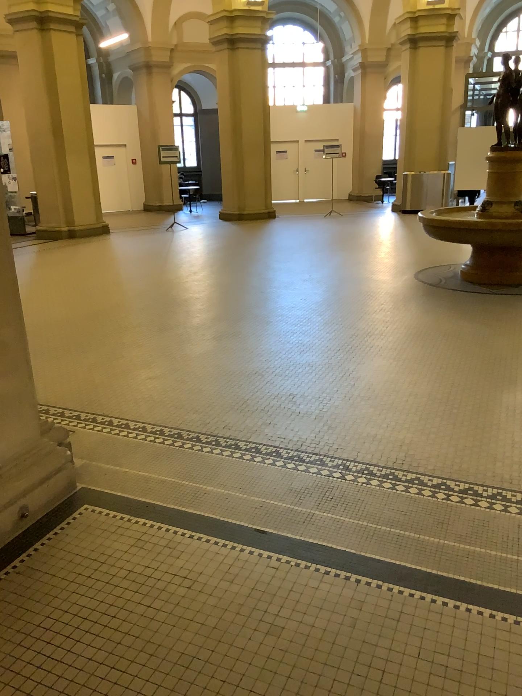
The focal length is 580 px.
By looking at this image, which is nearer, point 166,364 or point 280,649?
point 280,649

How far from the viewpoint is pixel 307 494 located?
9.04 feet

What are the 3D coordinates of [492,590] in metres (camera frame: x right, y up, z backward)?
(0.84, -0.90, -2.08)

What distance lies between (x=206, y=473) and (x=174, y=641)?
43.2 inches

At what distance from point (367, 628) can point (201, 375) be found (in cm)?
255

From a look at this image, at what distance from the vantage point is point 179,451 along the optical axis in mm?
3199

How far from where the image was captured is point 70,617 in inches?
80.4

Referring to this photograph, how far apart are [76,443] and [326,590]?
5.92ft

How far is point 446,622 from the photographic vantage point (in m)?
1.97

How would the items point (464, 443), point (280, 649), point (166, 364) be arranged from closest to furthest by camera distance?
point (280, 649)
point (464, 443)
point (166, 364)

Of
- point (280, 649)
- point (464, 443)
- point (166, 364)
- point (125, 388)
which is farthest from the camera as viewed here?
point (166, 364)

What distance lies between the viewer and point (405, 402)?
3.71 m

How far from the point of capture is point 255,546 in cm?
238

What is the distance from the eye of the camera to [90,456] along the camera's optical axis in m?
3.16

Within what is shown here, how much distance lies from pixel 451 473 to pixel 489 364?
5.42 ft

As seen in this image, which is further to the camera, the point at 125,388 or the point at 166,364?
the point at 166,364

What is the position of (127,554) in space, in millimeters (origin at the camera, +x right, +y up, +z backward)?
(-539, -874, -2357)

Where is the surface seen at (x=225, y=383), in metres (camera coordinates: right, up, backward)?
(-0.24, -0.31, -4.11)

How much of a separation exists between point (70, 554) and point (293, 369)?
2.29 m

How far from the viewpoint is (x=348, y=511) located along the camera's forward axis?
2.61 m

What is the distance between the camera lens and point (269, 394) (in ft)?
12.8

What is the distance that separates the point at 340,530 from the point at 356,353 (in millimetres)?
2281

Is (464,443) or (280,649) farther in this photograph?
(464,443)
